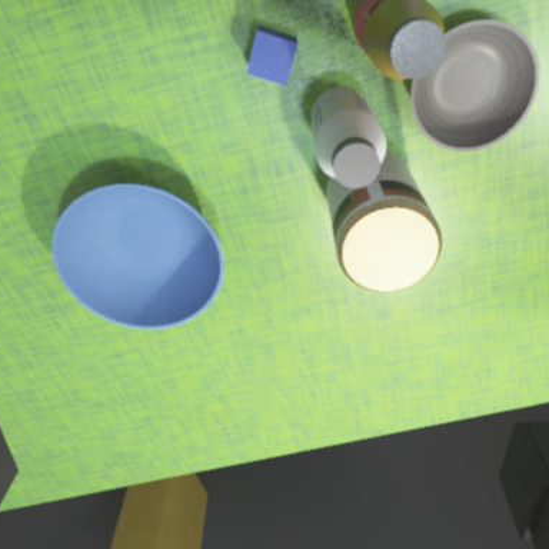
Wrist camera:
Q1. Along the gripper's pointing direction, how far is the fingertip plane from the can in inches?
A1. 10

Q2. How far forward along the gripper's pointing direction does the bottle at pixel column 348, row 137 sit relative to the gripper's fingertips in inches?
A2. 11

Q3. how far ahead of the gripper tips is the bowl at pixel column 478, row 87 along its axis
(Unit: inches)
A3. 14

Q4. Estimate how far the bottle at pixel column 401, row 36 sits to the left or right of the gripper tips. (Unit: inches)
A4. right: 2

Q5. closer to the fingers: the bowl at pixel column 137, row 256 or the block
A5. block

Q6. Check the distance from my fingertips to the spot at pixel column 373, row 232. (Unit: inches)
A6. 11

Q7. Euclidean distance, fingertips → the spot at pixel column 240, row 125 in inches?
A7. 14

